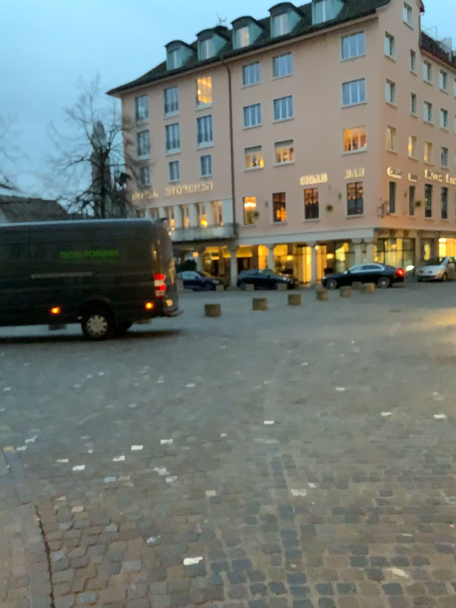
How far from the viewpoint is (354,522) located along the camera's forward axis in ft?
9.06

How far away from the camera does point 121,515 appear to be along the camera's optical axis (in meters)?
2.97

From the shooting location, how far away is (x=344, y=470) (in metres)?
3.49

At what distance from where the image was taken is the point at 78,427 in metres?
4.86

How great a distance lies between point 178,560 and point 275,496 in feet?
2.81

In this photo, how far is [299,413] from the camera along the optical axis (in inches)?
193

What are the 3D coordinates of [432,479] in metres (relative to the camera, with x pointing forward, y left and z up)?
(3.27, -1.31, -1.17)

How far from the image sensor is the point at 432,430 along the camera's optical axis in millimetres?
4234

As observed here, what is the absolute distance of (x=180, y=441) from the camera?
4277mm

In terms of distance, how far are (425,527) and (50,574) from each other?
6.24 ft

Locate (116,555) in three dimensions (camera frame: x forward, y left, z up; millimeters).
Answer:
(2541, 550, -1285)

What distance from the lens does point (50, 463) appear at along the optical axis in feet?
13.0

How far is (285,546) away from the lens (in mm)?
2551

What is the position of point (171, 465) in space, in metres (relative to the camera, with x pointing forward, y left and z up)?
(3.75, 0.41, -1.23)
